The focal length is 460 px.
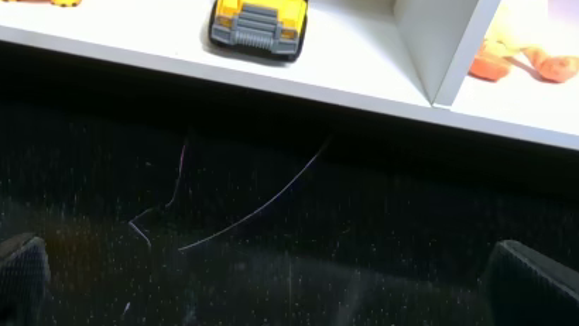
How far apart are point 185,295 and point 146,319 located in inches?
1.01

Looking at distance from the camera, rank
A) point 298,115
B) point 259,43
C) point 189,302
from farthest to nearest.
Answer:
1. point 298,115
2. point 259,43
3. point 189,302

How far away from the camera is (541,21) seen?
0.362 metres

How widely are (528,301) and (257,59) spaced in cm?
24.1

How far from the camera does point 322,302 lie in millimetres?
280

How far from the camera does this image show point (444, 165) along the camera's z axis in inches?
16.75

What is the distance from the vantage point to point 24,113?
349 mm

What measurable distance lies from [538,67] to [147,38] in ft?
0.972

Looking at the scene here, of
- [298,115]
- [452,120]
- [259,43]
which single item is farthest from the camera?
[298,115]

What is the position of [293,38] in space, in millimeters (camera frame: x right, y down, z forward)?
(2, -79, 286)

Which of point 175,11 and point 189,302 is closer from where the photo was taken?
point 189,302

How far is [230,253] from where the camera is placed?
0.292 metres

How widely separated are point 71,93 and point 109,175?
0.114 m

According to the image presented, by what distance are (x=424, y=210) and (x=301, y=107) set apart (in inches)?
5.97

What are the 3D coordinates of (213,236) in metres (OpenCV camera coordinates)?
(-0.050, 0.048, 0.299)

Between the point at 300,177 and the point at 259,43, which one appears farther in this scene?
the point at 300,177

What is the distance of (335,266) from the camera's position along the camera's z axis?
11.98 inches

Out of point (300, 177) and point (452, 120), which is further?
point (300, 177)

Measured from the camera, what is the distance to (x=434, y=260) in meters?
0.329

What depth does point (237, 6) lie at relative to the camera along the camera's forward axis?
10.81 inches

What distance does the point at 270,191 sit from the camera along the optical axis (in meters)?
0.345

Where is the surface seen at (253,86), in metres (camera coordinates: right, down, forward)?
(-0.024, -0.050, 0.297)

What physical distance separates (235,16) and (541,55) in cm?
24.5
